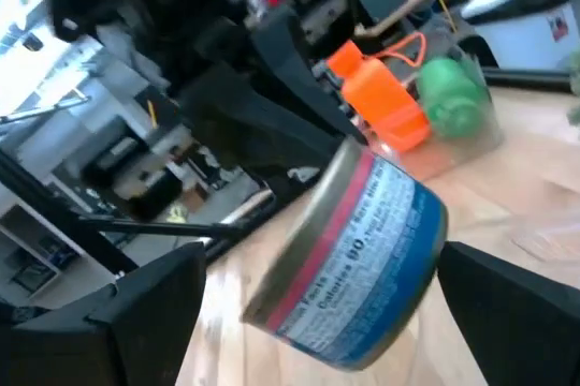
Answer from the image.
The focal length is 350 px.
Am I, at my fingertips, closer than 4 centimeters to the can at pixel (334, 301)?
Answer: Yes.
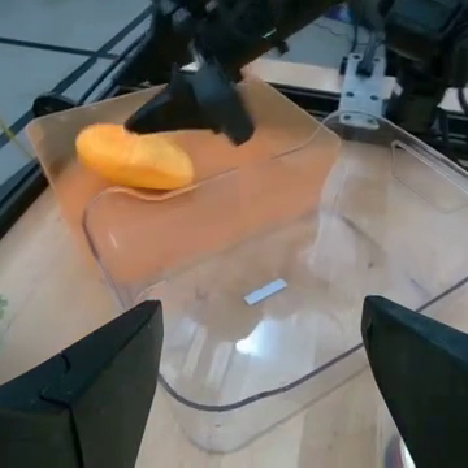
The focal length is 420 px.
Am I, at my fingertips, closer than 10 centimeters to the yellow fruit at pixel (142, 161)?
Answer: No.
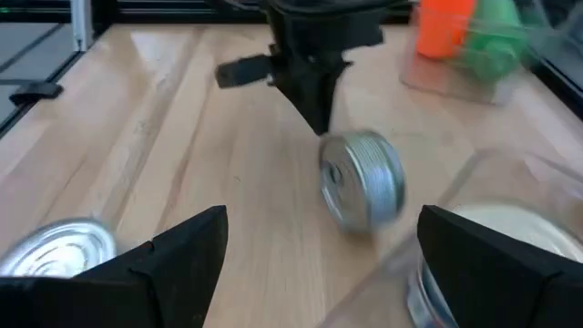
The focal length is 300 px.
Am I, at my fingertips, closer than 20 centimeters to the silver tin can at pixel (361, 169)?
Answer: Yes.
